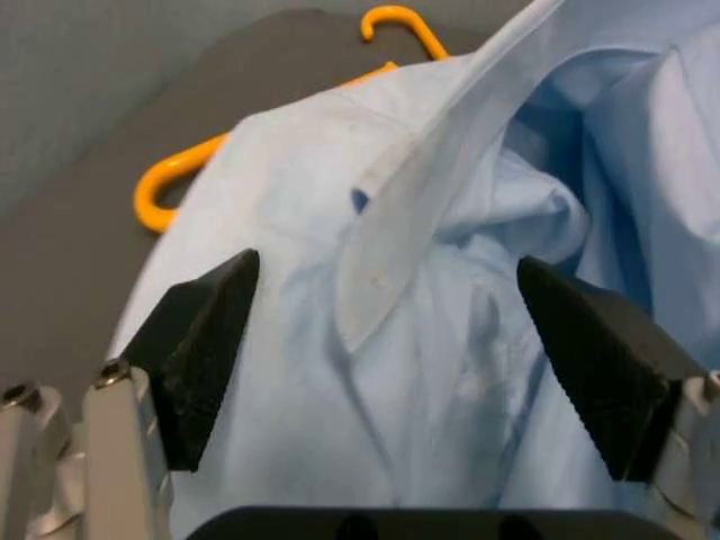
Does the surface at (144, 26) fall at a range of less than 0.2 metres from the camera? Return a boolean.
False
I'd like the distance from the camera to the surface at (37, 282). Answer in metres.
Roughly 0.224 metres from the viewpoint.
Which is more close to camera, the surface at (388, 131) or the surface at (253, 282)?
It looks like the surface at (253, 282) is nearer.
The surface at (232, 429) is how far from the surface at (458, 289)? Answer in metres.
roughly 0.087 metres
How much distance separates the camera from the surface at (232, 429)? Answer in metres.
It's about 0.113 metres away.
Need depth of the surface at (176, 126) from the camera. Answer in metres.
About 0.307 metres from the camera.
